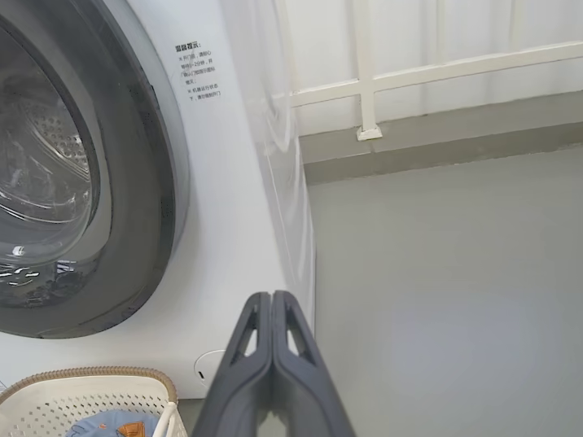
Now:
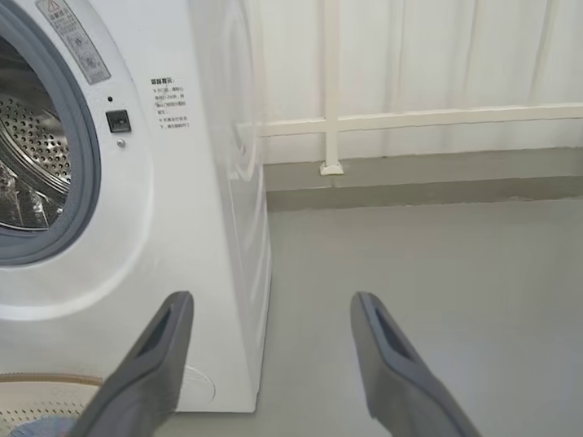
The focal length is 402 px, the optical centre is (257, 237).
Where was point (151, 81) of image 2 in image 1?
[176, 48]
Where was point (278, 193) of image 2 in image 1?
[315, 164]
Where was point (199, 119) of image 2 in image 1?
[231, 85]
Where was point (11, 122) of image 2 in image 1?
[40, 120]
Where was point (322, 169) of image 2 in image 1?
[359, 135]
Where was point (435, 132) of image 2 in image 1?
[479, 82]
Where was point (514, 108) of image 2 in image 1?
[569, 45]
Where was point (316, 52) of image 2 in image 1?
[343, 9]
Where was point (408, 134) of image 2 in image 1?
[450, 88]
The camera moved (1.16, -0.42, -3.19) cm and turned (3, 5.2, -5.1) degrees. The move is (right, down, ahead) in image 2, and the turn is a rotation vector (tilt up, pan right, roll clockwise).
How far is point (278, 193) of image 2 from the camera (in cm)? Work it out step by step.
Match in image 1: (315, 164)
Lens distortion: small
With the camera's turn undone = (315, 164) rotated by (-3, -5.2, 5.1) degrees = (283, 190)
Disparity in x = 283 - 278 = 5 px, too small to triangulate
Depth ≈ 115.7 cm
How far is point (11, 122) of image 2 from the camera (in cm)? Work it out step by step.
Match in image 1: (40, 120)
Lens distortion: small
With the camera's turn undone = (40, 120) rotated by (-3, -5.2, 5.1) degrees = (5, 116)
Disparity in x = 5 - 11 = -6 px, too small to triangulate
Depth ≈ 70.6 cm
